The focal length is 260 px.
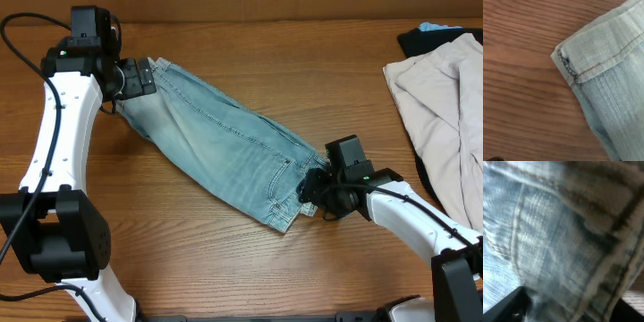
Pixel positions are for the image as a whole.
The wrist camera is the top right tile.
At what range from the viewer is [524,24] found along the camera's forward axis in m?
0.268

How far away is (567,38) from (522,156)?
123 millimetres

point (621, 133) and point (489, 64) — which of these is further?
point (489, 64)

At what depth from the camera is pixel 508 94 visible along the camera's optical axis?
0.271 metres

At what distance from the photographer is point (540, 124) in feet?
0.869

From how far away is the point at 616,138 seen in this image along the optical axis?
0.821 ft

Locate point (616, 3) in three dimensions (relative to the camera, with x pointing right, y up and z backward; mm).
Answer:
(51, 77, -251)

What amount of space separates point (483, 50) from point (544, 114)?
0.085 m

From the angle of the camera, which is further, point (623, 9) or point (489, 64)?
point (489, 64)

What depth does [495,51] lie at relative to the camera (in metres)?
0.273

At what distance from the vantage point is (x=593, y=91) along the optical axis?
0.255m

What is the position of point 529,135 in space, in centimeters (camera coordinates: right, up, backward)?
(-3.2, -5.4, -26.7)

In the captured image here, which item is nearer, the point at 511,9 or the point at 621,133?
the point at 621,133

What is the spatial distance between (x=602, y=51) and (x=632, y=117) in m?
0.072

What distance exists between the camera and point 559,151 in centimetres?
26.1

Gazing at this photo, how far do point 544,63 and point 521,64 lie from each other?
0.87 inches

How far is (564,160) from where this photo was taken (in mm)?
260
